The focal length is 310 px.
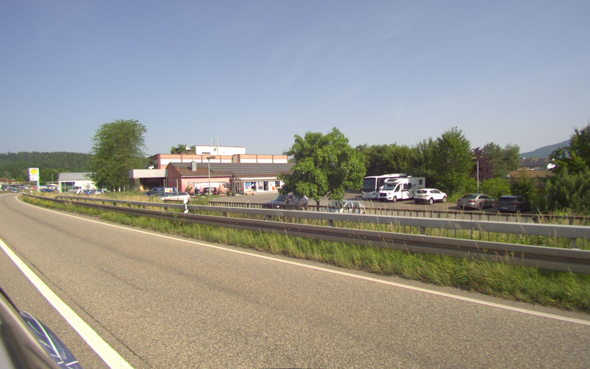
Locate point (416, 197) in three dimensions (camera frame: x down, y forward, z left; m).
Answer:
(1.48, 33.00, -13.61)

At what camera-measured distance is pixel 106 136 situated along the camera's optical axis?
224 ft

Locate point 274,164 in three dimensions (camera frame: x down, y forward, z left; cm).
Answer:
(-444, 7178, 380)

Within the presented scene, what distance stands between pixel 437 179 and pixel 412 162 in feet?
12.9

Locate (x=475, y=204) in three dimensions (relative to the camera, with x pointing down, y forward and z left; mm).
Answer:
(1764, 27268, -16457)

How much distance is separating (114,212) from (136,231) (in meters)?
5.11

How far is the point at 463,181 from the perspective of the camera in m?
34.4

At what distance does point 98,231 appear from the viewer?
11.3 m

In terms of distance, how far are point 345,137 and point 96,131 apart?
7951 cm

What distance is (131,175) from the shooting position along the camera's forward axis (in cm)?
5855

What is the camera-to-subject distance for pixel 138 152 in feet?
230

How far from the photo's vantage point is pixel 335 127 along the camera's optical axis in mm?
19052

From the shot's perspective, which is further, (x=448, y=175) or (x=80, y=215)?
(x=448, y=175)

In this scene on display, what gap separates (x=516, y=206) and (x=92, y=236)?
29204 mm

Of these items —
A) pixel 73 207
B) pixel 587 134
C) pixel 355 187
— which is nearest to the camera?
pixel 355 187

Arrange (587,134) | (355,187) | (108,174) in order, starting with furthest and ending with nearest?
(108,174)
(587,134)
(355,187)

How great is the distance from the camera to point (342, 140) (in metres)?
17.8

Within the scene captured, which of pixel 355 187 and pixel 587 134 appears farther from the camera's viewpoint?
pixel 587 134

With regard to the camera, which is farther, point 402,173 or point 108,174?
point 108,174

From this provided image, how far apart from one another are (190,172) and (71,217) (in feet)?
128

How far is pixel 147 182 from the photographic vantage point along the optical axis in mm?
63742

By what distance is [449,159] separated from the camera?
1457 inches

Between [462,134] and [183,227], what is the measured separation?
34066mm
